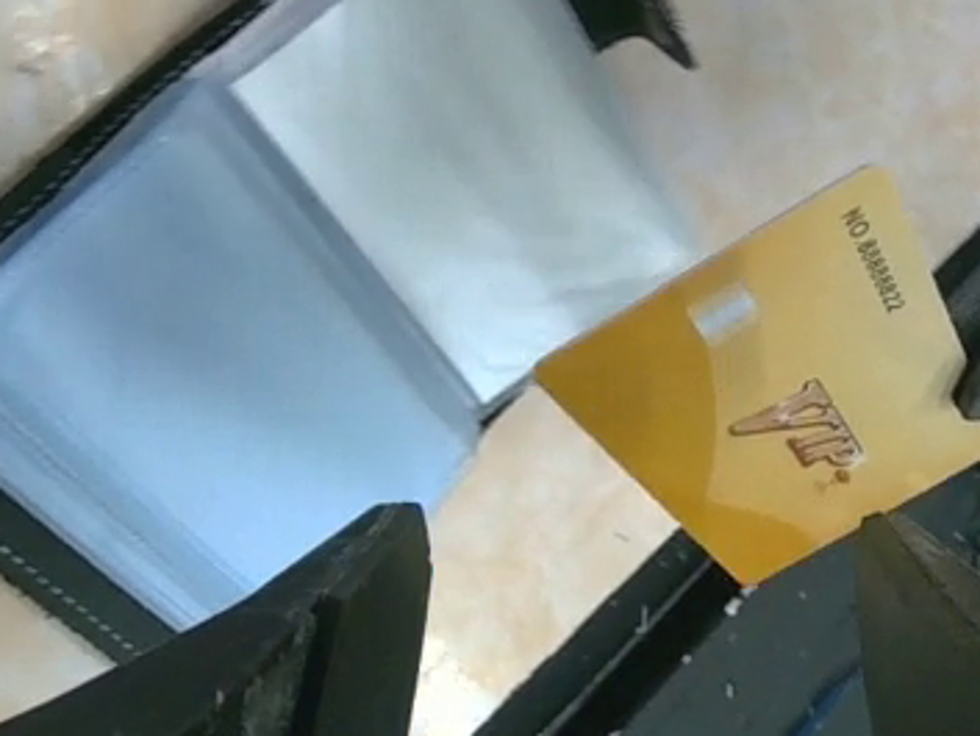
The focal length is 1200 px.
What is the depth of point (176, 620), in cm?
21.9
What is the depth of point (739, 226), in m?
0.328
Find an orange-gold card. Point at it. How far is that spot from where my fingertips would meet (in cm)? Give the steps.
Where the fingertips would meet: pixel (633, 545), depth ≈ 14.9 cm
Orange-gold card: pixel (756, 387), depth ≈ 17.5 cm
Forward = object depth − fingertip depth = 17.5 − 14.9 = 2.6 cm
Right of the fingertips ≈ 1.8 cm
Down from the fingertips ≈ -2.0 cm
Straight-line distance = √(forward² + right² + down²) = √(2.6² + 1.8² + (-2.0)²) = 3.7 cm
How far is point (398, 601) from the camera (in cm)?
13.1
